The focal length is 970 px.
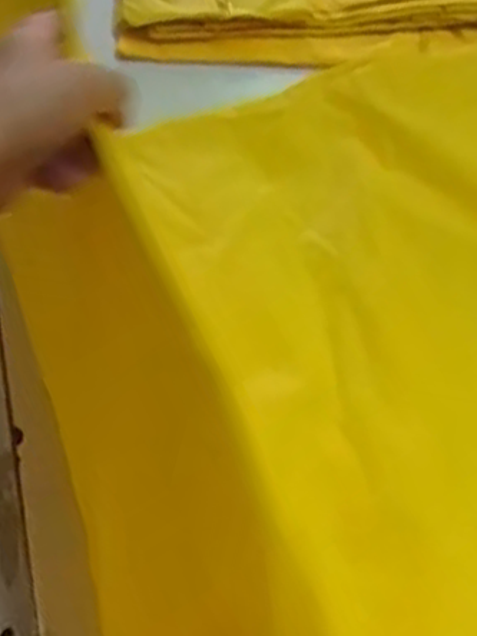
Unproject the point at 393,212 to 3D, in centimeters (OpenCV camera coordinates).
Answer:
(10.4, -7.1, 64.6)

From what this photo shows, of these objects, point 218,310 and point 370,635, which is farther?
point 218,310

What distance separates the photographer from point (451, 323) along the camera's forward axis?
59.6cm

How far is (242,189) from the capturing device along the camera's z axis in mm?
698

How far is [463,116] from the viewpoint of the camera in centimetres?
72.3

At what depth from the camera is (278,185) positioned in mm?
700

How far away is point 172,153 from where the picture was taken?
70.9 centimetres

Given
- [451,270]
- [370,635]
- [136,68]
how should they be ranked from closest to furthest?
1. [370,635]
2. [451,270]
3. [136,68]

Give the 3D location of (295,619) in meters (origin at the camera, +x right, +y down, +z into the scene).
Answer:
(0.018, 0.092, 0.302)

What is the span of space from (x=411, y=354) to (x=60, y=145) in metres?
0.261

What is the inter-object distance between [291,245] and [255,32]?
0.813 ft

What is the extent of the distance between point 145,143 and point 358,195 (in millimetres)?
164

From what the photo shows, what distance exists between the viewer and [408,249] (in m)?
0.628

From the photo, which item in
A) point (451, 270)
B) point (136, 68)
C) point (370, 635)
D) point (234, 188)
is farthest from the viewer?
point (136, 68)

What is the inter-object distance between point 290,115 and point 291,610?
1.615 ft

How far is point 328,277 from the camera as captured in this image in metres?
0.629

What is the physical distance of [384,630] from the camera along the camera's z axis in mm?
474

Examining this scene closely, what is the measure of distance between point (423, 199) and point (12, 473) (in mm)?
320

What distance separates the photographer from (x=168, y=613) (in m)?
0.378

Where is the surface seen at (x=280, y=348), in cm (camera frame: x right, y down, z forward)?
(2.6, 1.9, 60.4)

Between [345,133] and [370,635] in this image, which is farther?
[345,133]

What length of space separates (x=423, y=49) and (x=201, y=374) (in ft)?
1.740

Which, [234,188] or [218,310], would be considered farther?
[234,188]
